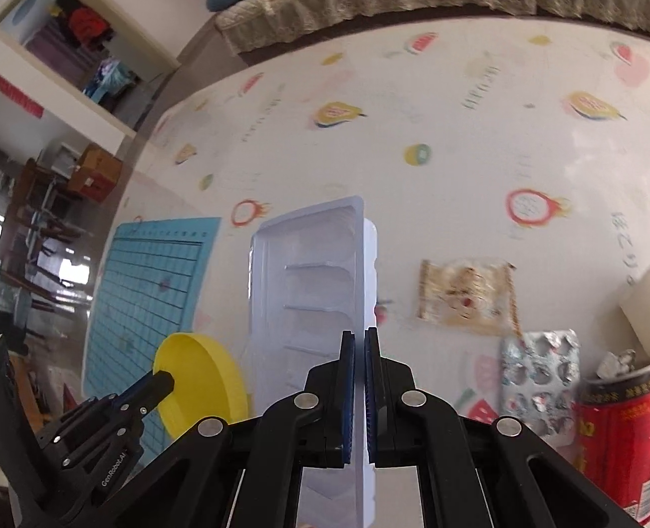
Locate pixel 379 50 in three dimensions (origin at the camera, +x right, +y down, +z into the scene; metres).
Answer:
(0.064, -0.284, 0.333)

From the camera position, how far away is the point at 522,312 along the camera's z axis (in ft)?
0.591

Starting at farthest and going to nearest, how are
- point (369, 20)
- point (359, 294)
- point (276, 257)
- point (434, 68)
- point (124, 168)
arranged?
point (124, 168) > point (369, 20) > point (434, 68) > point (276, 257) > point (359, 294)

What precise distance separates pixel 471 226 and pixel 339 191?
0.126m

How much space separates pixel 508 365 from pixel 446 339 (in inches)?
1.95

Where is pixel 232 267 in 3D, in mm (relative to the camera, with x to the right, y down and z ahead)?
(-98, 3, 316)

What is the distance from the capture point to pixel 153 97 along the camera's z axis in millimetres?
2189

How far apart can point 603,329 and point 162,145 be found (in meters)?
0.710

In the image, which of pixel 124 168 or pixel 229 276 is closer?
pixel 229 276

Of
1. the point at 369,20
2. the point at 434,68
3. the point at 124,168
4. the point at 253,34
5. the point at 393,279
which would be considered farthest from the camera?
the point at 124,168

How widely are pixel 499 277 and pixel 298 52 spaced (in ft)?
1.487

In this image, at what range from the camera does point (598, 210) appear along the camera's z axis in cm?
16.8

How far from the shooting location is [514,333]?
7.04 inches

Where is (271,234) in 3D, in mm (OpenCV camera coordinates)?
(-29, -16, 163)

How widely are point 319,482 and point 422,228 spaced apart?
0.194 m

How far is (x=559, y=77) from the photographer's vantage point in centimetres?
21.0

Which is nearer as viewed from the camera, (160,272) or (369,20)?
(160,272)

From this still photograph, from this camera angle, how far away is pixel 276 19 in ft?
2.669

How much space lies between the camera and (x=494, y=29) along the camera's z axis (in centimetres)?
26.4

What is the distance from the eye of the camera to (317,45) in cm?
40.1

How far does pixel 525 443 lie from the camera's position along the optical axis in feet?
0.168

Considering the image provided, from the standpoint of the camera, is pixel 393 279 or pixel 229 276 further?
pixel 229 276

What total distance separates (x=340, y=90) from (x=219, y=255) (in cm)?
24.2
